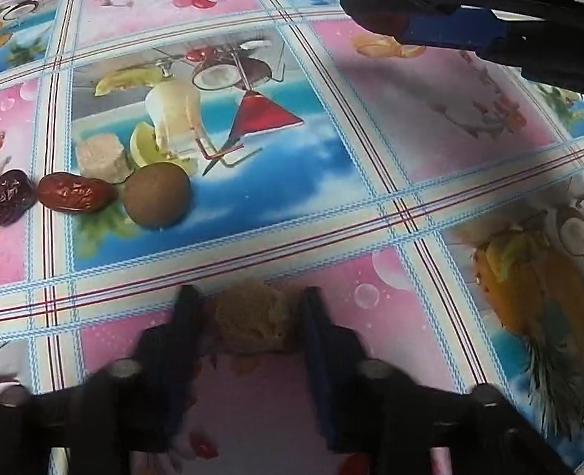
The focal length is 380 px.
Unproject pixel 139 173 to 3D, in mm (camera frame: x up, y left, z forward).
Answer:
(23, 56, 133)

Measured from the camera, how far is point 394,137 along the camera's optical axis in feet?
0.570

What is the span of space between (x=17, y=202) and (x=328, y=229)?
0.420ft

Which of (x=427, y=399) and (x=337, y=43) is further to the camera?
(x=337, y=43)

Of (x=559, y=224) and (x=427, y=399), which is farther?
(x=559, y=224)

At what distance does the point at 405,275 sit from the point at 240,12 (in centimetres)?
18.8

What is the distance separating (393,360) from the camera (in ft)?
0.415

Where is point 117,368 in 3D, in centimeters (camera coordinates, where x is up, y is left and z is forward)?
(-3.1, 3.9, 7.8)

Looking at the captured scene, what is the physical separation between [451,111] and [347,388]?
0.166 metres

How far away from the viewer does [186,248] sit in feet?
0.451

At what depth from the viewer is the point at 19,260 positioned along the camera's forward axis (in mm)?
125

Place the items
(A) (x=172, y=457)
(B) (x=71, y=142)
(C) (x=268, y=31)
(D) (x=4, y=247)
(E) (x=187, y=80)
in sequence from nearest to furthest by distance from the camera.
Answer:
(A) (x=172, y=457) → (D) (x=4, y=247) → (B) (x=71, y=142) → (E) (x=187, y=80) → (C) (x=268, y=31)

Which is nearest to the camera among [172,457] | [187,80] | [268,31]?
[172,457]

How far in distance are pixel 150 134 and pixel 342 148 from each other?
0.087 m

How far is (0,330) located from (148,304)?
63 millimetres

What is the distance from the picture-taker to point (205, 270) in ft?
0.442

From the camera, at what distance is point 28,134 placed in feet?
0.502

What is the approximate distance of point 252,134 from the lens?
0.165m

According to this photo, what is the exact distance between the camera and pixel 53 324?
117 mm

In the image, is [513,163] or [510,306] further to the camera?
[513,163]

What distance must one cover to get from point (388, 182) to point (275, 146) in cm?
5.2

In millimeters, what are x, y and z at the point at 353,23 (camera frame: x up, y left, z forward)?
(137, -43, 218)

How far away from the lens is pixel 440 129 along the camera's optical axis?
0.181 m
